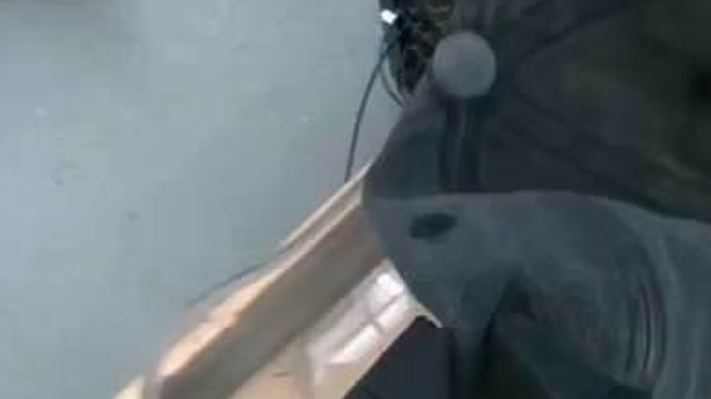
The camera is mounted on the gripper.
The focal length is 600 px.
**Question:** Depth of pixel (x=316, y=165) from the viewer?
**Answer:** 113.5 cm

**Question:** Straight-line distance, pixel (x=316, y=165) to pixel (x=147, y=129)?
**Answer:** 33.7 cm

**Question:** What's the additional depth of pixel (x=218, y=275) compared with pixel (x=405, y=372)?
**Answer:** 102.7 cm

**Question:** What's nearer the camera in this picture, pixel (x=338, y=161) or pixel (x=541, y=335)?
**Answer:** pixel (x=541, y=335)

**Question:** If I'm looking through this camera, how far away is pixel (x=147, y=129)?
**Answer:** 118.6 cm

**Question:** Pixel (x=21, y=86) — depth?
**Answer:** 123.9 cm

